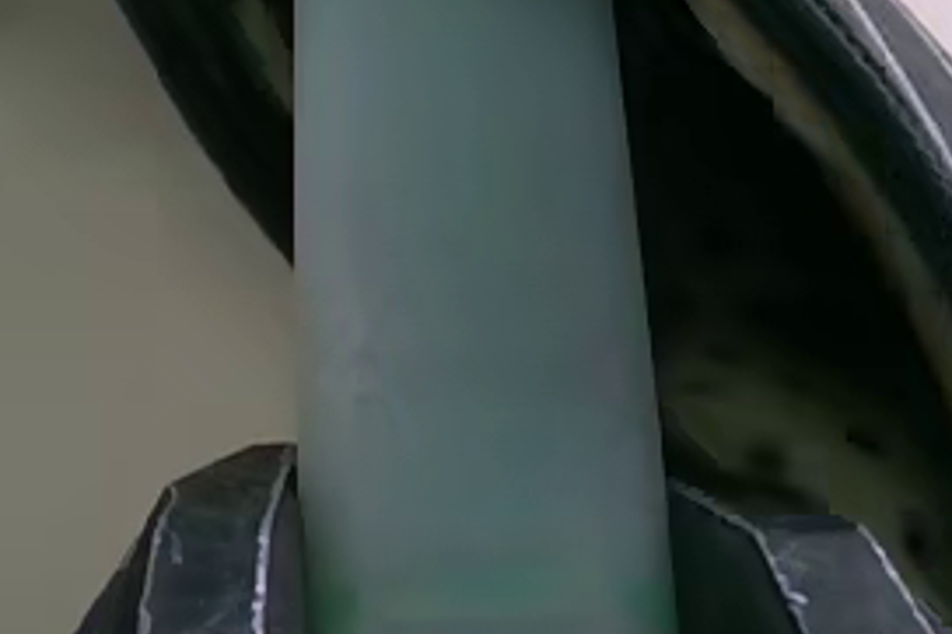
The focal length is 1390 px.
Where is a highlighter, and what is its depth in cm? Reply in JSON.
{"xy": [470, 418], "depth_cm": 8.7}
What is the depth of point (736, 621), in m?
0.077
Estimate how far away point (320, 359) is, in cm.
9.1
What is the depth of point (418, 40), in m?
0.094
